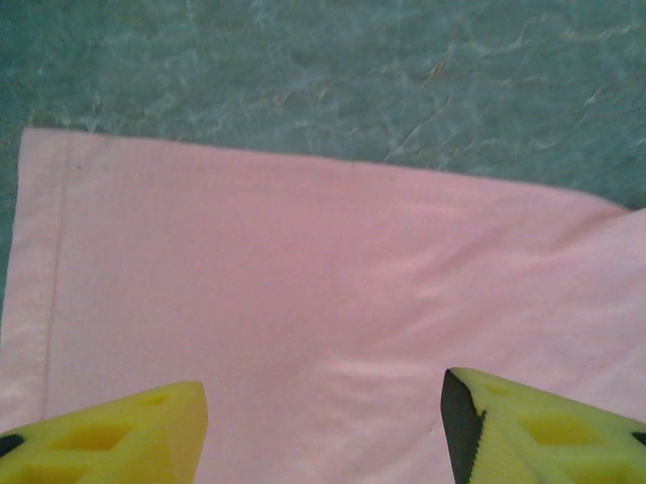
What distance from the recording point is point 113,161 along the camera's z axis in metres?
0.210

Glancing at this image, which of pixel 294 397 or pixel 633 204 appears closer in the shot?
pixel 294 397

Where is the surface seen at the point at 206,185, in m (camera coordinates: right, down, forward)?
(-0.060, -0.031, 0.213)

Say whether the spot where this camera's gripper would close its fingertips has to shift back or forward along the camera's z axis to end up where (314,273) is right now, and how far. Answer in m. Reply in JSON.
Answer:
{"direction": "forward", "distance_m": 0.118}

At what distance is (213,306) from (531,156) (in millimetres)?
197

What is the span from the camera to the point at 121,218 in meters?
0.208

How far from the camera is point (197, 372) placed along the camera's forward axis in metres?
0.202

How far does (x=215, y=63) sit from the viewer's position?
22.0 cm

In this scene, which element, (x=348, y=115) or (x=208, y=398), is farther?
(x=348, y=115)

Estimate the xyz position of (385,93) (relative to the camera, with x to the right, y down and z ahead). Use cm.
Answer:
(3.8, -8.5, 22.5)

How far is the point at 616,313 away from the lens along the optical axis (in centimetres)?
22.0

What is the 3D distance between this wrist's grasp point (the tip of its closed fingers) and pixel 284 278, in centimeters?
11.9

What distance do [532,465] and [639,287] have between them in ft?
0.743

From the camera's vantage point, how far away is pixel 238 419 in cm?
20.1

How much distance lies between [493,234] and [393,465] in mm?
134

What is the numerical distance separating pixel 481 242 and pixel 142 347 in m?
0.189

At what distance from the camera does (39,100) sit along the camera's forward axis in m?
0.211

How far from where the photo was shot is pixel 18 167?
0.207 meters

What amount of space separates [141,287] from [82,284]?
0.099 feet

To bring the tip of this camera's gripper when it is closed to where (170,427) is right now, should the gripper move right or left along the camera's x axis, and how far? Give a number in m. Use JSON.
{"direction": "left", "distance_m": 0.029}

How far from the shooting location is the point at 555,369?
0.703ft

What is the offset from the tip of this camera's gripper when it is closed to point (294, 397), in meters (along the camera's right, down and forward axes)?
(-0.013, 0.045, 0.111)

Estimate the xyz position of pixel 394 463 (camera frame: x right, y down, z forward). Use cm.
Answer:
(3.9, 11.4, 20.3)

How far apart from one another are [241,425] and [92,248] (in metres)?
0.119

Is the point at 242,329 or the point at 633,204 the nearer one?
the point at 242,329
